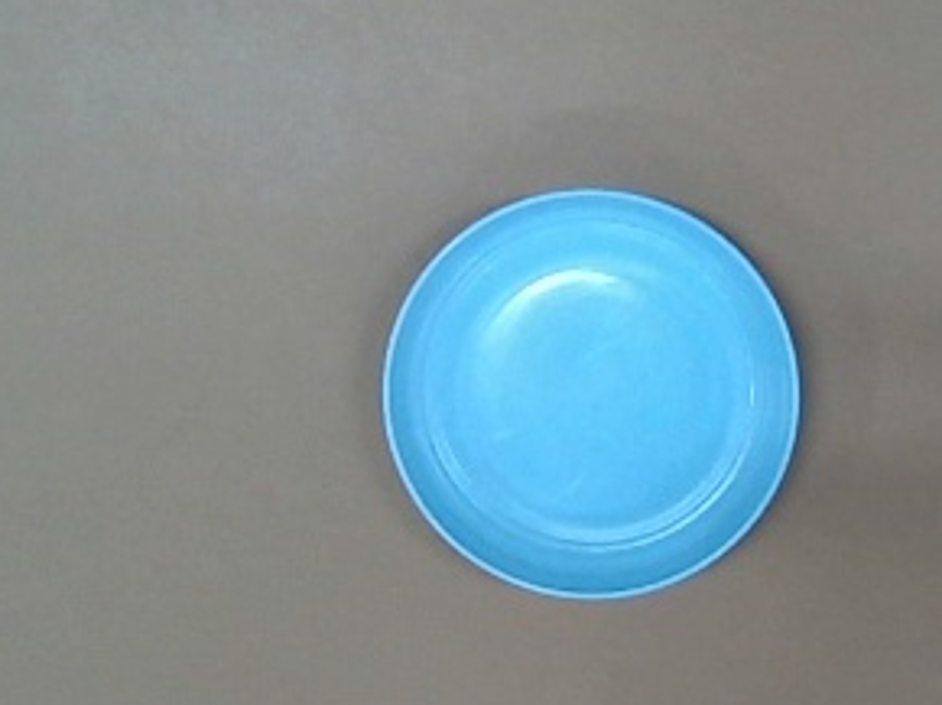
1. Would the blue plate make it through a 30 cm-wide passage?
yes
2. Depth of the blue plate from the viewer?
62.4 cm
